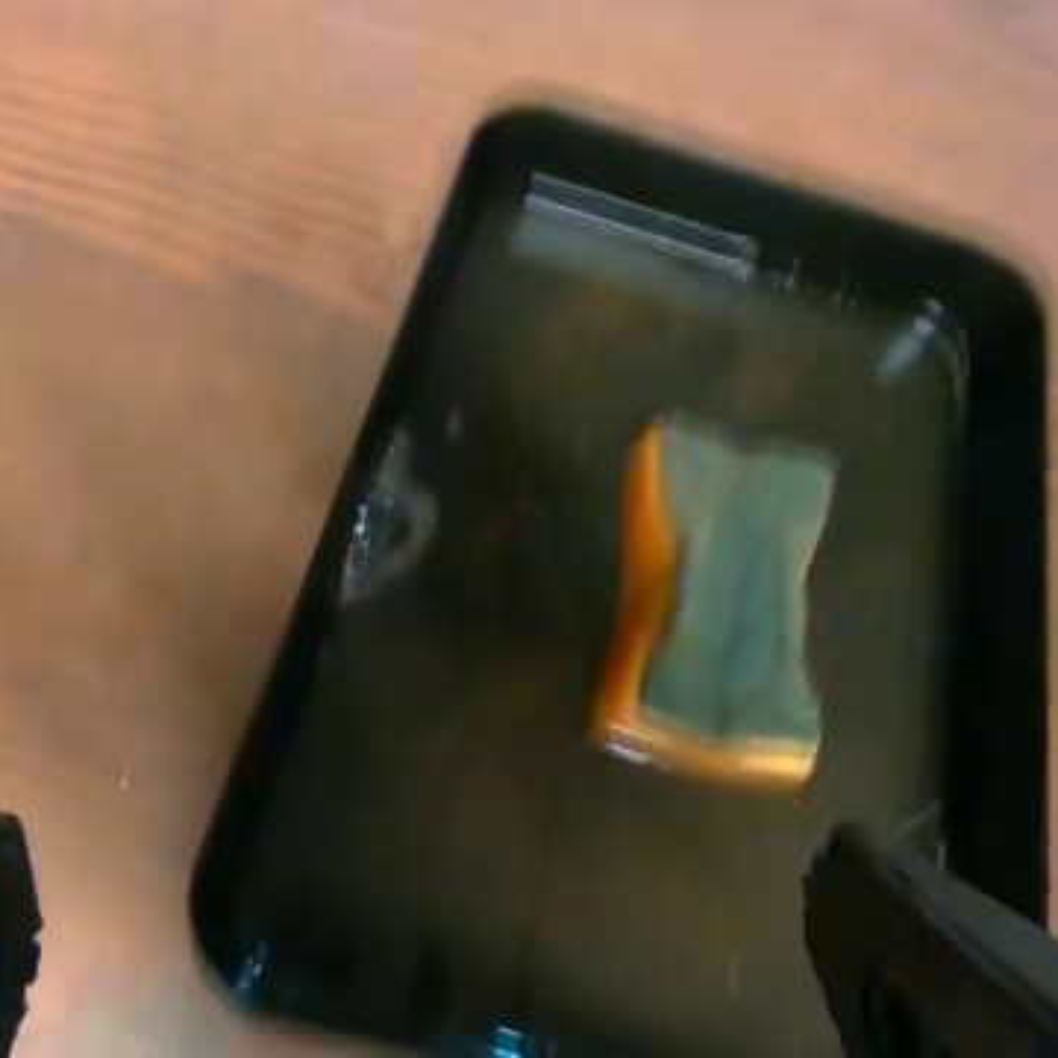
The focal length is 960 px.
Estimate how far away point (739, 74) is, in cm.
37.6
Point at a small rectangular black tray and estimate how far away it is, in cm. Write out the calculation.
Position in the image: (486, 891)
Endpoints: (320, 534), (1041, 761)
Apparent span = √((1041 - 320)² + (761 - 534)²) = 756 px
Physical span ≈ 20.1 cm
Distance = focal length · physical span / apparent span = 960 · 20.1 / 756 = 25.5 cm
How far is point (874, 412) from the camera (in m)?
0.311
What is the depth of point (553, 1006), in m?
0.228
